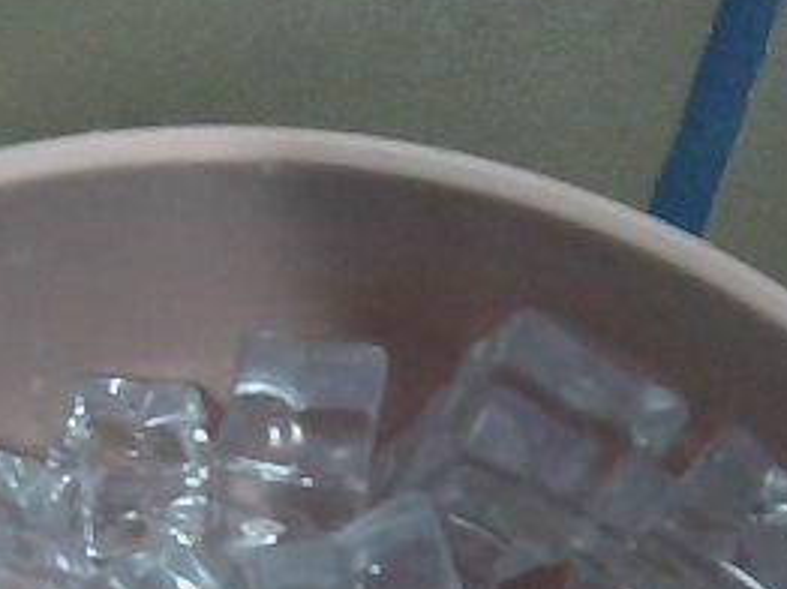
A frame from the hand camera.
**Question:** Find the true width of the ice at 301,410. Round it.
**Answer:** 2 cm.

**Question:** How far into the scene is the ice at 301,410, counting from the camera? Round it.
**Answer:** 18 cm.

